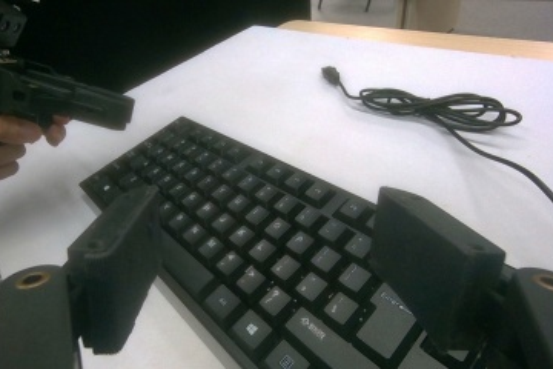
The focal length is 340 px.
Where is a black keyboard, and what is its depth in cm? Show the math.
Location: (269, 274)
Opposite edges: (212, 332), (363, 198)
Apparent size = sqrt((363 - 212)^2 + (332 - 198)^2) = 202 px
True size ≈ 12.7 cm
Distance from the camera = focal length * true size / apparent size = 340 * 12.7 / 202 = 21.4 cm
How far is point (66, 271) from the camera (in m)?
0.069
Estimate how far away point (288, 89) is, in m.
0.395
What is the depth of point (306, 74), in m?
0.416
